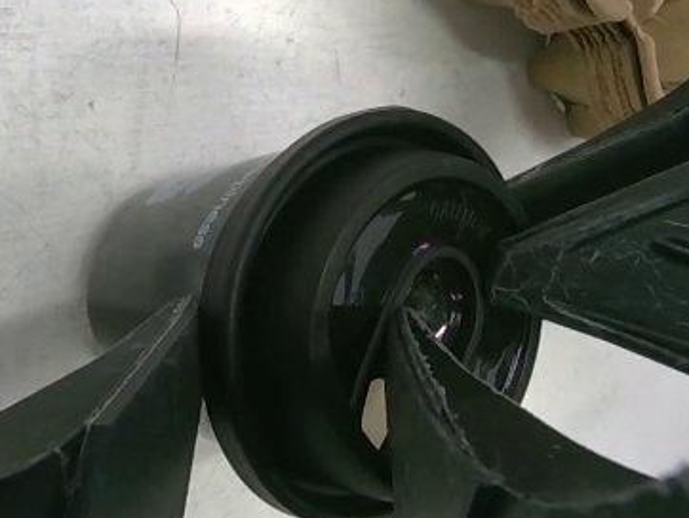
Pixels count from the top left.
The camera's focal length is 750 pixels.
**What is the distance between the camera and pixel x=27, y=35 in centimetres? Digits only.**
19.7

**Camera-to-pixel x=59, y=88 range in centimetres? Digits only.**
20.4

**Could you check which is nearer to the camera, pixel x=105, y=437 or pixel x=35, y=389?**
pixel x=105, y=437

**Depth estimate for pixel x=115, y=56, please. I need it in centimetres. Digits only.**
21.4

**Range to pixel x=480, y=370 in centimetres? Digits only.**
16.9

**Find out if pixel x=223, y=149 is farther than 10 cm from the camera**
yes

